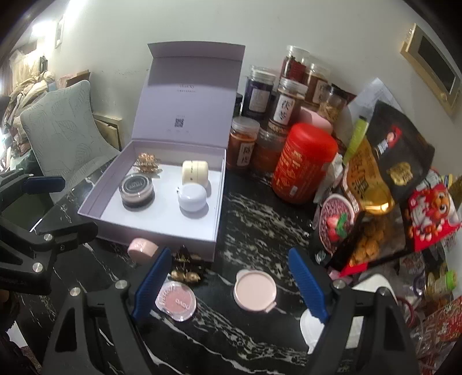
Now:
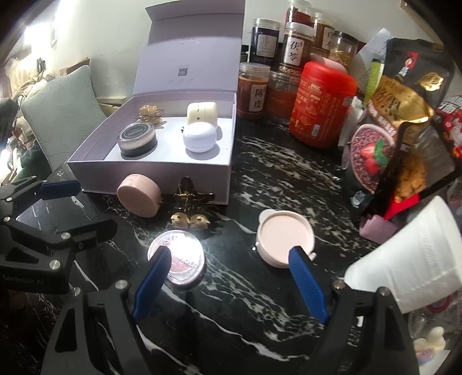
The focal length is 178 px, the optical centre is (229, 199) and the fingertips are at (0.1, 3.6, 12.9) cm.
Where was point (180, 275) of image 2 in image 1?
[178, 314]
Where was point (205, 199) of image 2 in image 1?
[197, 263]
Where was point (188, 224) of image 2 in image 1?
[184, 279]
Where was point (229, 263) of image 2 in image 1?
[213, 306]
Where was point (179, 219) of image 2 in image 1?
[177, 275]
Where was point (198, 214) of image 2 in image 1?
[191, 272]
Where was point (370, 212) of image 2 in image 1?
[329, 267]
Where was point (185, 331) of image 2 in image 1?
[183, 351]
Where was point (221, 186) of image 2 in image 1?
[209, 251]
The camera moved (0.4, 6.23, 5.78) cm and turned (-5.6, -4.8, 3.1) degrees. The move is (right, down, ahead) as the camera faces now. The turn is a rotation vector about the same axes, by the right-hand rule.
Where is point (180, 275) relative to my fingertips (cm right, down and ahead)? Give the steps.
Match in image 1: (178, 314)
Lens distortion: too large to triangulate
Depth ≈ 14.5 cm
Right of the camera ≈ -4.4 cm
Down from the camera ≈ 6.8 cm
Offset = (right, down, depth) - fingertips = (-4.4, 6.8, 14.5) - (0.1, 3.6, 12.9) = (-4.5, 3.2, 1.6) cm
Would closing now pinch that exact spot? no
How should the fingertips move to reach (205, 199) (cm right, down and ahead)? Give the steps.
Match in image 1: (197, 263)
Lens distortion: too large to triangulate
Depth ≈ 16.7 cm
Right of the camera = (x - centre x) · depth / focal length = (205 - 229) · 16.7 / 178 = -2.3 cm
Down from the camera = (y - centre y) · depth / focal length = (199 - 199) · 16.7 / 178 = 0.0 cm
Offset = (right, down, depth) - fingertips = (-2.3, 0.0, 16.7) - (0.1, 3.6, 12.9) = (-2.4, -3.6, 3.8) cm
Would closing now pinch that exact spot? no
